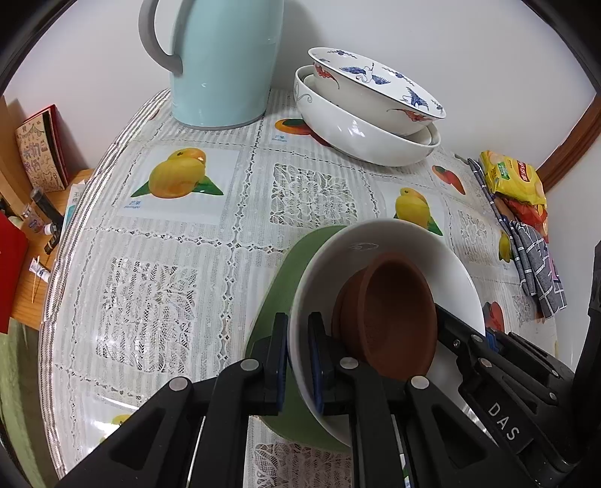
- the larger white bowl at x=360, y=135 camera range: 0.19 metres
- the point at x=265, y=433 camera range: 0.12 metres
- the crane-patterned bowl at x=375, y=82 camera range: 0.25 metres
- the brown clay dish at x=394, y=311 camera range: 0.12 metres
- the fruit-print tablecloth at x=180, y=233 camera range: 0.16 metres
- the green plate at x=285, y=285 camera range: 0.12 metres
